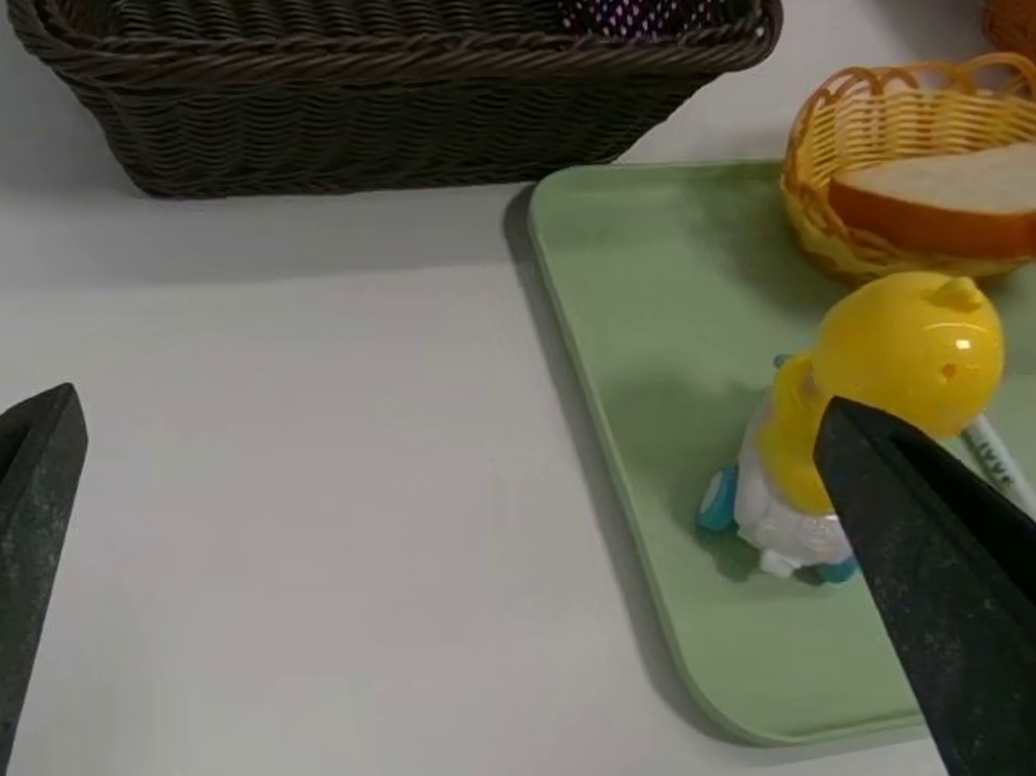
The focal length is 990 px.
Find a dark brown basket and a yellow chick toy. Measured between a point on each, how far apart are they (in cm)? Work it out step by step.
Dark brown basket: at (505, 74), depth ≈ 35.7 cm
Yellow chick toy: at (906, 357), depth ≈ 28.6 cm
Gap in the image plane ≈ 15.3 cm
Depth gap = 35.7 − 28.6 = 7.1 cm
Distance = √(gap in the image plane² + depth gap²) = √(15.3² + 7.1²) = 16.9 cm
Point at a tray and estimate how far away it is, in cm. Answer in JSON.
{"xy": [689, 296], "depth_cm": 43.6}
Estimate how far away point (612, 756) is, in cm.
32.5
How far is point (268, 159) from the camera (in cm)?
41.0
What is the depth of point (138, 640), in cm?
33.0
